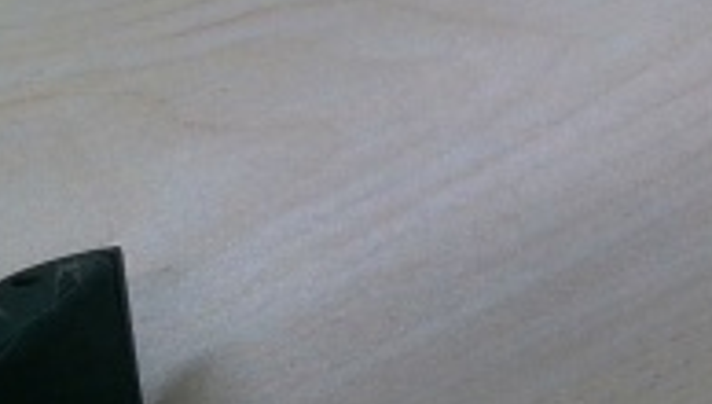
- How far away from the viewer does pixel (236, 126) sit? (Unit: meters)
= 0.122
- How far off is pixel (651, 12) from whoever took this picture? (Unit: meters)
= 0.124
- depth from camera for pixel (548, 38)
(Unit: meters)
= 0.123
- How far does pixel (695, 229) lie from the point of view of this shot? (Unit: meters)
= 0.105
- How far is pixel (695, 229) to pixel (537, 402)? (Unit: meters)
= 0.033
